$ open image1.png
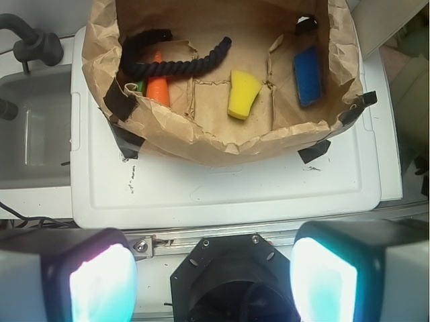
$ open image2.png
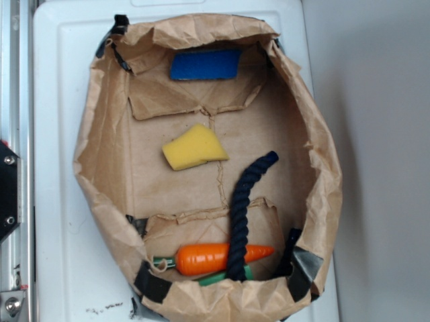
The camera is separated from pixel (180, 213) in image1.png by 28.5 centimeters.
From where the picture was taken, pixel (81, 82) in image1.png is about 30.6 centimeters away.
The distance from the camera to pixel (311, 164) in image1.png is 28.5 centimeters.
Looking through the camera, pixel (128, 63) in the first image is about 25.8 centimeters away.
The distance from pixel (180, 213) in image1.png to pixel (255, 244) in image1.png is 10.0 centimeters.
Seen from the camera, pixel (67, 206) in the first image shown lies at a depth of 29.5 centimeters.
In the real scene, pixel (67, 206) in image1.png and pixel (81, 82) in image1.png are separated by 17.5 centimeters, point to point.
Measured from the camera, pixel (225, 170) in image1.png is 28.7 centimeters away.
